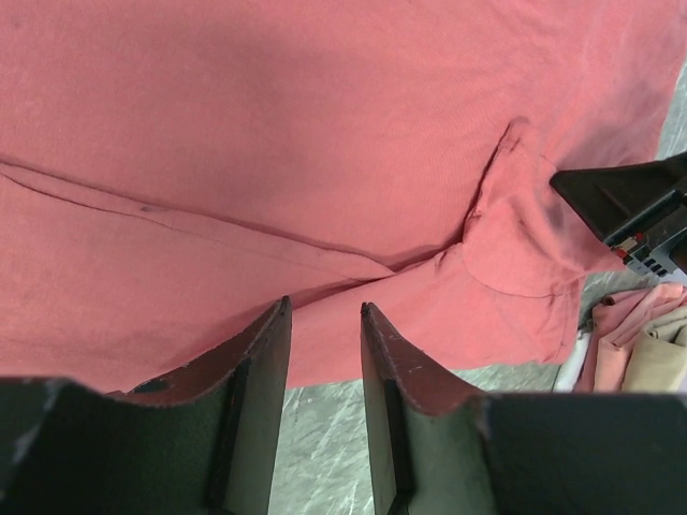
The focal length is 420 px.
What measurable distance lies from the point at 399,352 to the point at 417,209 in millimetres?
190

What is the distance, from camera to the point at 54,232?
0.552 ft

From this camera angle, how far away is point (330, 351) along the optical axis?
27.4 cm

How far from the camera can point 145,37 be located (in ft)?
0.524

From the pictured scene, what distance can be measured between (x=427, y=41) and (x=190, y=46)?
0.129 metres

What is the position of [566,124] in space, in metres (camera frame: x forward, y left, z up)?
(0.331, -0.178, 0.107)

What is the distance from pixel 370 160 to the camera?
24.0cm

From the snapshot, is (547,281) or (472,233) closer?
(472,233)

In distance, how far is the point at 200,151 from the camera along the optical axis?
0.187 m

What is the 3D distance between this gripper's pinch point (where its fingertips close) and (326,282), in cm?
10.3

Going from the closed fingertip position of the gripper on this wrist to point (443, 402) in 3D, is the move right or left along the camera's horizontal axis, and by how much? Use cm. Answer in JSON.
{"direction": "right", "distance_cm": 2.2}

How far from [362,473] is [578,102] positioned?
35.7 centimetres

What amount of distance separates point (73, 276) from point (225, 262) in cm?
6.6

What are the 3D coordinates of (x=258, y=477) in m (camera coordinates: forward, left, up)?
(0.104, 0.021, -0.055)

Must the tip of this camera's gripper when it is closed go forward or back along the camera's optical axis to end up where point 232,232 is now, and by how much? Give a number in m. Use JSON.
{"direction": "forward", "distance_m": 0.057}

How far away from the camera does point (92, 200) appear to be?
171 millimetres

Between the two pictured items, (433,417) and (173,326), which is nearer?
(433,417)

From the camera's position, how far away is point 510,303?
37.6 cm

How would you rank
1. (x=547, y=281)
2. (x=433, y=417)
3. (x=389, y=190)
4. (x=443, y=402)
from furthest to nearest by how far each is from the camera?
1. (x=547, y=281)
2. (x=389, y=190)
3. (x=443, y=402)
4. (x=433, y=417)

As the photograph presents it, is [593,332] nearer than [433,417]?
No

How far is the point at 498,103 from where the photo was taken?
280 millimetres

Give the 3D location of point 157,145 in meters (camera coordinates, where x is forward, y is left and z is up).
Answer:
(0.177, 0.078, 0.049)

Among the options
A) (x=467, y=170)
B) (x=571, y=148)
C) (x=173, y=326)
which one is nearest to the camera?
(x=173, y=326)

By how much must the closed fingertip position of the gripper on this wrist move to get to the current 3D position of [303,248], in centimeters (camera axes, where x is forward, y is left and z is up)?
(8.3, 1.5, 2.4)

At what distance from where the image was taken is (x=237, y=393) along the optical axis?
0.270ft

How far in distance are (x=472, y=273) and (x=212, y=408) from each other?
289mm

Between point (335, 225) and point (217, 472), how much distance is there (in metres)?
0.183
